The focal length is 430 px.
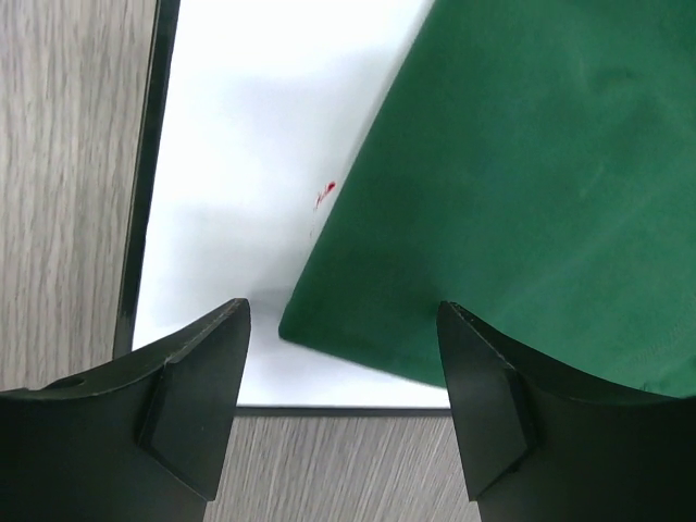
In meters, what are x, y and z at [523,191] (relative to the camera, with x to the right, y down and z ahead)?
(0.069, -0.027, 0.167)

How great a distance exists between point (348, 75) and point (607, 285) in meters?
0.155

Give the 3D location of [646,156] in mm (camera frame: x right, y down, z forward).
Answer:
(125, -44, 177)

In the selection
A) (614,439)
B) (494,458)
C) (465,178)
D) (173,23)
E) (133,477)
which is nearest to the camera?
(614,439)

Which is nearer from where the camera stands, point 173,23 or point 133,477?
point 133,477

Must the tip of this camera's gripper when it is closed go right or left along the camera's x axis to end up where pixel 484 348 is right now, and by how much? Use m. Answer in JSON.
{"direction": "right", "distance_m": 0.035}

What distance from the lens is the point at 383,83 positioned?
0.472ft

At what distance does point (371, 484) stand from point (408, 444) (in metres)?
0.029

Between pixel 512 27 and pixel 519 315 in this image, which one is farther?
pixel 519 315

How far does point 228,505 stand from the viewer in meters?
0.193

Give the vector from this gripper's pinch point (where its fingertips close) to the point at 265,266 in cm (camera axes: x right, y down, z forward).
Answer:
(-2.8, -1.6, 0.6)

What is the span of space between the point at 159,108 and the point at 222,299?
6.7cm

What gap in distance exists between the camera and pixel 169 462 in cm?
8.5

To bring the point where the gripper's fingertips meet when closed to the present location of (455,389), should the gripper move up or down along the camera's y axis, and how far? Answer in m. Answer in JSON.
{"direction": "down", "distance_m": 0.021}

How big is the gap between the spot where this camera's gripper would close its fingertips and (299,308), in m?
0.019

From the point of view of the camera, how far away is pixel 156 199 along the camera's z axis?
0.444ft

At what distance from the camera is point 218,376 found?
0.116 metres

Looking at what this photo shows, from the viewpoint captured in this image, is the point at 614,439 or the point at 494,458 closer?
the point at 614,439

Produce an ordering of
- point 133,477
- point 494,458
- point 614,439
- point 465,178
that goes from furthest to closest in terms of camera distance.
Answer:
point 465,178, point 494,458, point 133,477, point 614,439

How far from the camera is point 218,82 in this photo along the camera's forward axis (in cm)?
12.9

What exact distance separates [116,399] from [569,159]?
172mm

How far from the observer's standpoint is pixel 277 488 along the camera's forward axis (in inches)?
7.83

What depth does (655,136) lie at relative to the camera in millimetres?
175

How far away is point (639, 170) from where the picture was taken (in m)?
0.178

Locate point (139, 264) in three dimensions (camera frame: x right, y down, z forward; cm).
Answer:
(-7.0, 0.1, 14.2)

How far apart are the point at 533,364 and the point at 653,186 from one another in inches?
5.63

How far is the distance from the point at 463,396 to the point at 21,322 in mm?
142
